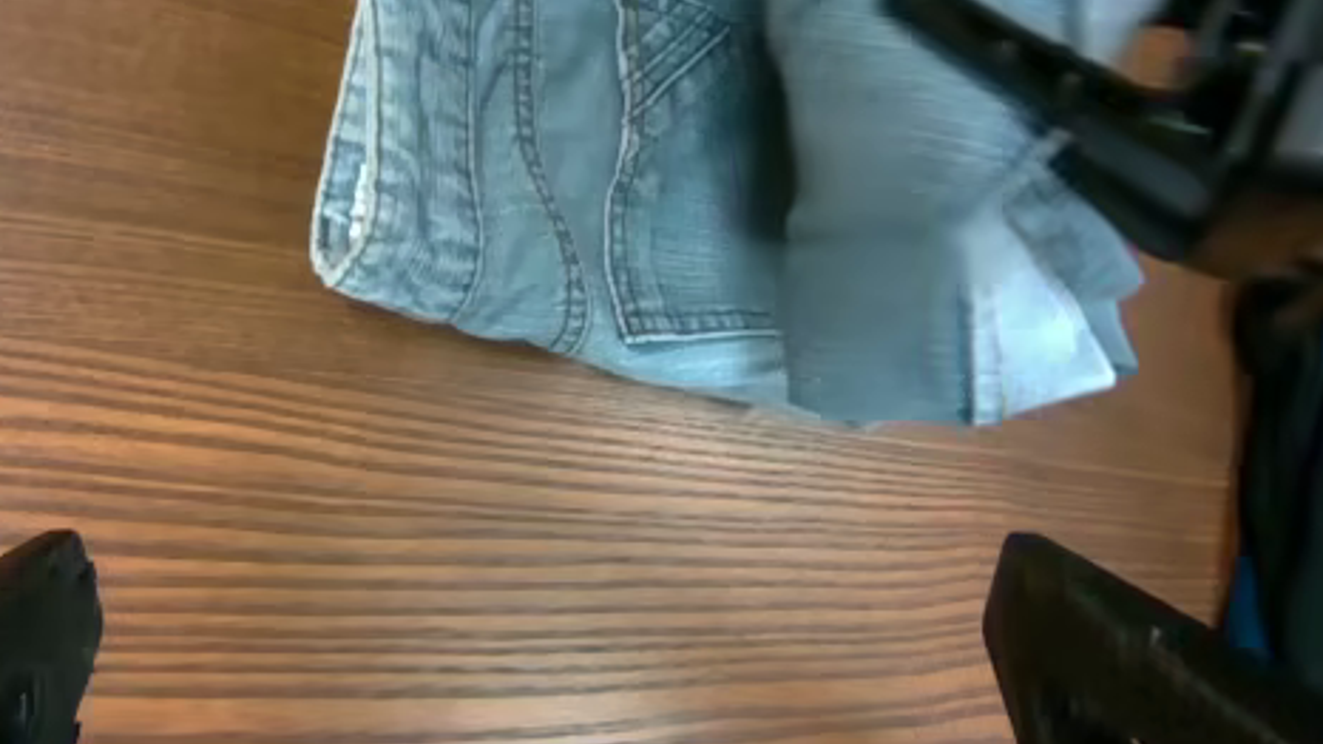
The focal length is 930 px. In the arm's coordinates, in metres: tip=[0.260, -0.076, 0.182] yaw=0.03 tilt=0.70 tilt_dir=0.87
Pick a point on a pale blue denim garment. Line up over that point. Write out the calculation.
Pale blue denim garment: at (961, 274)
Where the gripper would land: (209, 392)
Error right in the picture: about 0.135 m
Error up in the picture: about 0.035 m
Picture right, in the arm's axes = (cos(yaw), sin(yaw)) = (cos(0.03), sin(0.03)) = (1.000, 0.030)
Picture up, in the arm's axes = (-sin(yaw), cos(yaw)) = (-0.030, 1.000)
Move = error right * picture right + error up * picture up = 0.135 * (1.000, 0.030) + 0.035 * (-0.030, 1.000) = (0.134, 0.039) m
Goal = tip + move = (0.260, -0.076) + (0.134, 0.039) = (0.394, -0.037) m
Length of the move = sqrt(0.134^2 + 0.039^2) = 0.140 m
Lined up before the move (within 0.02 m)? 0.140 >= 0.02, so no
